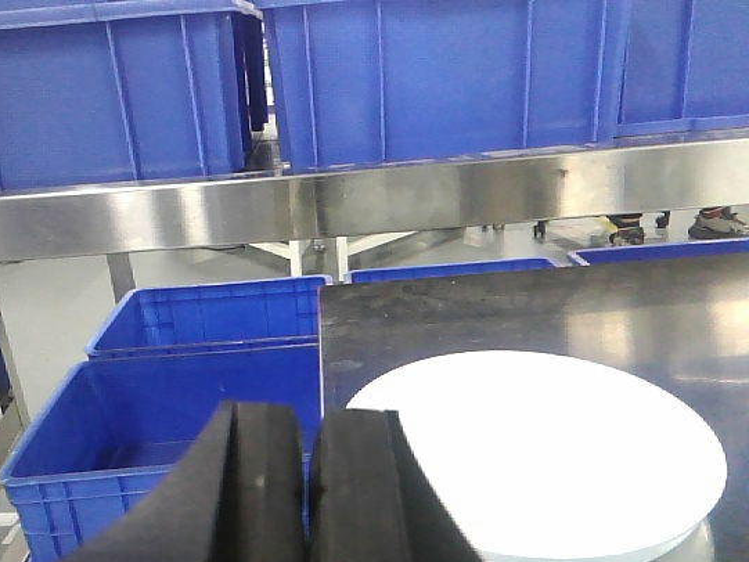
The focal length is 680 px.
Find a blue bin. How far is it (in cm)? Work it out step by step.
Location: (378, 79)
Edge pixels: (273, 85), (620, 85)
Size in the image = 620 - 273 = 347 px
Actual size ≈ 32.2 cm
Distance from the camera = focal length * actual size / size in the image = 680 * 32.2 / 347 = 63.1 cm
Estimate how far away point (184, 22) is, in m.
0.60
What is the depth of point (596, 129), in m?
0.65
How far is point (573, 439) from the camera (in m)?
0.37
